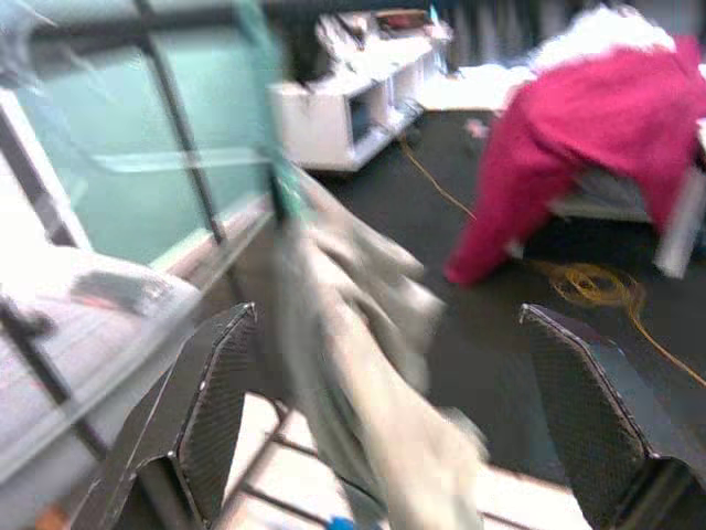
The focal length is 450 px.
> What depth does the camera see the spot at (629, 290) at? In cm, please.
124.1 cm from the camera.
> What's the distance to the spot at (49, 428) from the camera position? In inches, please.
It's 28.8 in away.
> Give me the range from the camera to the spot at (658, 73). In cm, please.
119.0 cm from the camera.
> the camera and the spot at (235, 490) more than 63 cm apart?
Yes.
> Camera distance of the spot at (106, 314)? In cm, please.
It's roughly 89.9 cm from the lens.
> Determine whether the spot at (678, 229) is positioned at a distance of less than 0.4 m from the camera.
No.
